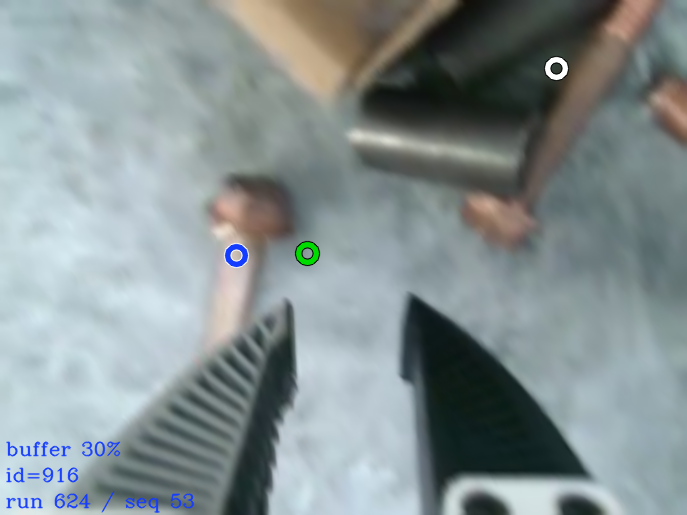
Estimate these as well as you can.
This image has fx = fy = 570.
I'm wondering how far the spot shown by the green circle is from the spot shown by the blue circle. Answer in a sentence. From the spot shown by the blue circle to the spot shown by the green circle it is 1.7 cm.
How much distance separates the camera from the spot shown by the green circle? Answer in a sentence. The z-distance from the camera to the spot shown by the green circle is 13.7 cm.
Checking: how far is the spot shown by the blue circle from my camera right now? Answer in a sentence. The spot shown by the blue circle has a depth from the camera of 13.7 cm.
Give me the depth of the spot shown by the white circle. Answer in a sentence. Measured from the camera, the spot shown by the white circle is 12.3 cm away.
